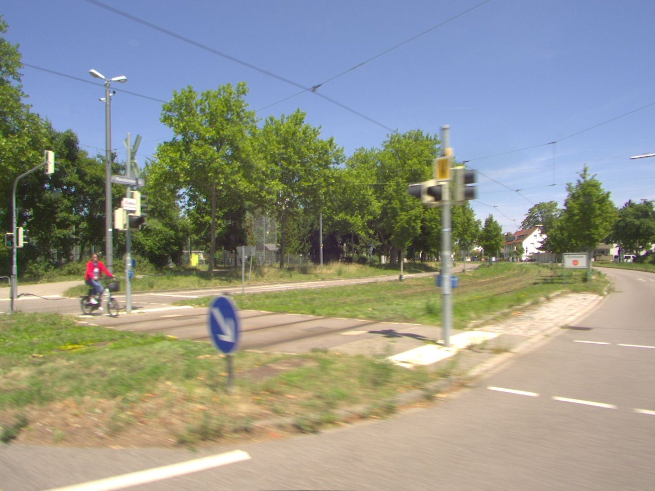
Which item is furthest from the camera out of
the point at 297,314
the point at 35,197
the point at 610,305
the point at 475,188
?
the point at 35,197

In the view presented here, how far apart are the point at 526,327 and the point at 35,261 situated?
31.0 m

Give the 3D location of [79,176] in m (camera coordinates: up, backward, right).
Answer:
(4.91, -28.73, -18.30)

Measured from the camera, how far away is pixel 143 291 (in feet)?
69.5

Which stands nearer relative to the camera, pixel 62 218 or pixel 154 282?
pixel 154 282

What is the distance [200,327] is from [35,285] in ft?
60.9

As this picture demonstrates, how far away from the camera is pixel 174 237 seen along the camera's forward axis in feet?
112

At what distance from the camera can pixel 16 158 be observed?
21.4 metres

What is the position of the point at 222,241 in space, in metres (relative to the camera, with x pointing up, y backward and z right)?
(0.42, -42.34, -11.24)

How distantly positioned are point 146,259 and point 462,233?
91.5 feet

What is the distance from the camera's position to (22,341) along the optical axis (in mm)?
7372

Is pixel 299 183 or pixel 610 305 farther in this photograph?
pixel 299 183

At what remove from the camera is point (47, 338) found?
24.8 ft

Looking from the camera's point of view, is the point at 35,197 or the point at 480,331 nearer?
the point at 480,331

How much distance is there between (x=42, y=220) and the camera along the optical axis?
28426mm

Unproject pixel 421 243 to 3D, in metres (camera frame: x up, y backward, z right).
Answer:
(0.29, -64.12, 14.72)

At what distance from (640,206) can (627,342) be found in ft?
233

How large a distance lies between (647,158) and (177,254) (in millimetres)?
37738

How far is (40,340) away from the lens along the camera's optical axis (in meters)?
7.47

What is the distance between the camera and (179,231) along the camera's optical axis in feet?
117

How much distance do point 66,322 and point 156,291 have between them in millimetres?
12771

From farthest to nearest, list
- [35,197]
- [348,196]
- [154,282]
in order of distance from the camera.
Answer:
[348,196] > [35,197] > [154,282]

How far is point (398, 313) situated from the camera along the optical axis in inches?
453
